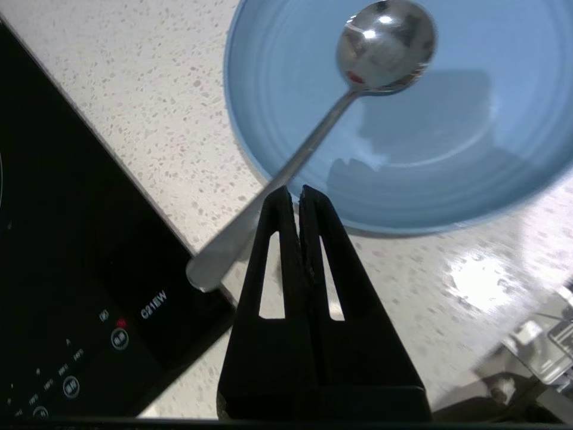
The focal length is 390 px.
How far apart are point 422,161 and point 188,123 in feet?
0.465

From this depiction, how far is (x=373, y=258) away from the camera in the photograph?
0.685 ft

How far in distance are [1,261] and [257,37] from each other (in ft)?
0.739

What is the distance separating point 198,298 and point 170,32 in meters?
0.178

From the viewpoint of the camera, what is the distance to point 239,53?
0.226m

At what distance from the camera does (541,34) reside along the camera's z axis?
0.200m

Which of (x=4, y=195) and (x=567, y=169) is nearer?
(x=567, y=169)

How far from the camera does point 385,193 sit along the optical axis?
203mm

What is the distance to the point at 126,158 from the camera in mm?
245

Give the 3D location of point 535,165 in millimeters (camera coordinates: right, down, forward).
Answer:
(114, -23, 184)

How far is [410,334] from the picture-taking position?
0.200 metres

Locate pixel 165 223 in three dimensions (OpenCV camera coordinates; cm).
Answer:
(-7.6, 0.5, 23.2)

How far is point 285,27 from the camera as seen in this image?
0.226m

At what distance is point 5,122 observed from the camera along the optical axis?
0.266 metres

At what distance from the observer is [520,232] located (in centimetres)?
19.8

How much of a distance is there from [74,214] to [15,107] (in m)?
0.104

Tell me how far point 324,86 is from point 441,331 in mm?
146

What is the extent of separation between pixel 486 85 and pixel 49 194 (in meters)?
0.274

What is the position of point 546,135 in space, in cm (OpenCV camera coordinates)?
(12.0, -3.7, 18.7)

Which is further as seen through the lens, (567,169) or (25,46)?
(25,46)
